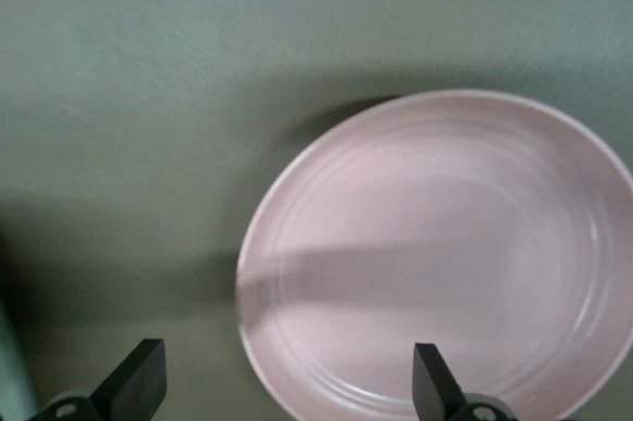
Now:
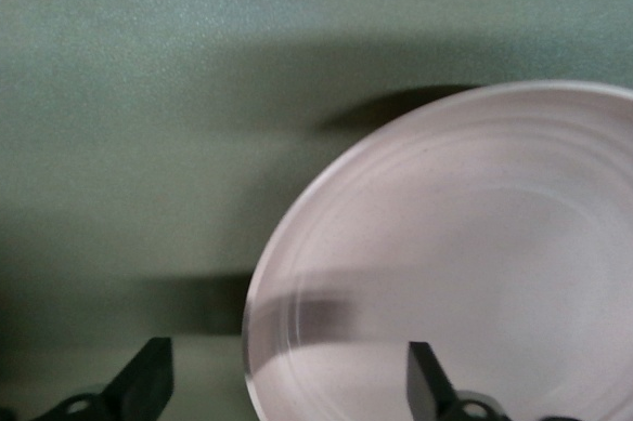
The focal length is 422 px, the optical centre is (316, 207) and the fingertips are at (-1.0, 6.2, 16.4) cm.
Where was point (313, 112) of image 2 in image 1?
[289, 118]
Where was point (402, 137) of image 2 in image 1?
[355, 135]
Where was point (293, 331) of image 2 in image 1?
[279, 296]
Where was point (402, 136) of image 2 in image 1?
[355, 134]
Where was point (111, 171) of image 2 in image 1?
[134, 168]
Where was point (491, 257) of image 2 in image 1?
[434, 230]
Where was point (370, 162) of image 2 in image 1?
[331, 156]
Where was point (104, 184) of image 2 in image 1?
[129, 178]
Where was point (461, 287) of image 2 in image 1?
[412, 256]
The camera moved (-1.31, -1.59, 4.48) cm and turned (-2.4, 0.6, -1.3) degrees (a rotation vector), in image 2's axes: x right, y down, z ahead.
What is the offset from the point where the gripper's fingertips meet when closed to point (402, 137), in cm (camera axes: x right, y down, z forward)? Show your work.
Match in image 1: (355, 135)
Lens distortion: small
With the camera's turn undone = (355, 135) rotated by (2.4, -0.6, 1.3) degrees = (353, 118)
Shift in x = 353 − 402 = -49 px
Pixels from centre = 353 − 316 = 37 px
Depth = (focal length × move right − pixels from centre × move ahead) ÷ shift = (422 × (-1.31) − 37 × 4.48) ÷ (-49) = (-552.82 − 165.76) ÷ (-49) = -718.58 ÷ (-49) = 14.7 cm
Right of the camera = (x − centre x) × depth ÷ focal length = (402 − 316) × 14.7 ÷ 422 = 3.0 cm
Down from the camera = (y − centre y) × depth ÷ focal length = (137 − 207) × 14.7 ÷ 422 = -2.4 cm
Offset = (right, down, depth) − fingertips = (3.0, -2.4, 14.7) − (-1.0, 6.2, 16.4) = (4.0, -8.6, -1.7) cm
Would the fingertips close on that exact spot? no
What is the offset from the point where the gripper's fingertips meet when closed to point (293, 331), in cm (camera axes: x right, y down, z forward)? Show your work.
Match in image 1: (279, 296)
Lens distortion: small
With the camera's turn undone = (279, 296) rotated by (2.4, -0.6, 1.3) degrees = (273, 277)
Shift in y = 277 − 331 = -54 px
Pixels from centre = 277 − 207 = 70 px
Depth = (focal length × move down − pixels from centre × move ahead) ÷ shift = (422 × (-1.59) − 70 × 4.48) ÷ (-54) = (-670.98 − 313.6) ÷ (-54) = -984.58 ÷ (-54) = 18.2 cm
Right of the camera = (x − centre x) × depth ÷ focal length = (293 − 316) × 18.2 ÷ 422 = -1.0 cm
Down from the camera = (y − centre y) × depth ÷ focal length = (331 − 207) × 18.2 ÷ 422 = 5.3 cm
Offset = (right, down, depth) − fingertips = (-1.0, 5.3, 18.2) − (-1.0, 6.2, 16.4) = (0.0, -0.9, 1.8) cm
Would the fingertips close on that exact spot? no
